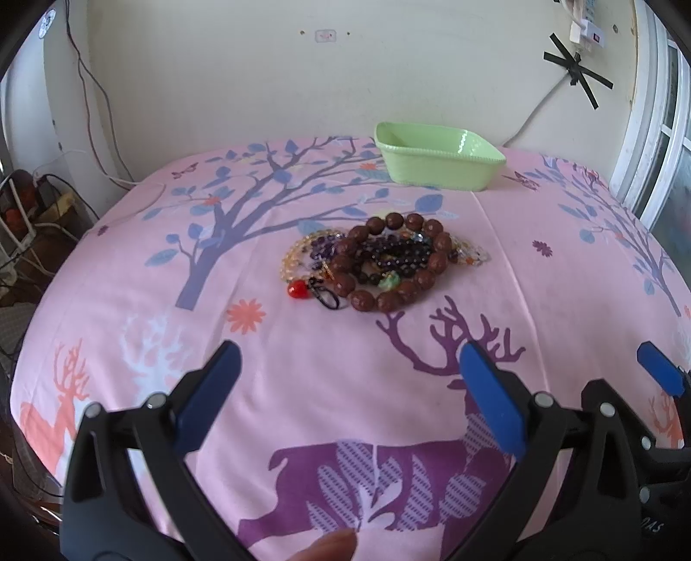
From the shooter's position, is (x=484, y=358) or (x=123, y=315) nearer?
(x=484, y=358)

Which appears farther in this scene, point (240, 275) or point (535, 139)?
point (535, 139)

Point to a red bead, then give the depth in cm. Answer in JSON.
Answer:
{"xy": [297, 289], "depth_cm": 19.4}

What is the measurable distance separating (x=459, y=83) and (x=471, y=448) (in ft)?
1.71

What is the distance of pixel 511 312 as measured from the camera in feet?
0.59

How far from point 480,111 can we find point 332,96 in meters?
0.28

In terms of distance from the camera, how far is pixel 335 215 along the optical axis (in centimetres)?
27.3

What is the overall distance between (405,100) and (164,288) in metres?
0.47

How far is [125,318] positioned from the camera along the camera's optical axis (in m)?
0.18

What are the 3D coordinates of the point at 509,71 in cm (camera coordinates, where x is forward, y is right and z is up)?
(31.7, 29.9, 37.6)

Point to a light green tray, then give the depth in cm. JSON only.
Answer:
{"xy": [436, 155], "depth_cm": 27.1}

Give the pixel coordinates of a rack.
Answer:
(26, 215)

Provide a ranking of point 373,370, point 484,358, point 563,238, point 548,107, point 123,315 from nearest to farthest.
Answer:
1. point 484,358
2. point 373,370
3. point 123,315
4. point 563,238
5. point 548,107

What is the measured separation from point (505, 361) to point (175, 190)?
1.592 feet

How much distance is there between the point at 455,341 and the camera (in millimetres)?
167

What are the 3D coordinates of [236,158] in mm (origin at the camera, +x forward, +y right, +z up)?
(431, -208, 214)

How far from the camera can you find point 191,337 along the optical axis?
0.17 meters

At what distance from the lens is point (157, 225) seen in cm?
28.3

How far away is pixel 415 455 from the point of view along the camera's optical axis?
0.12 m

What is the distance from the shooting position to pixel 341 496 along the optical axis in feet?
0.35
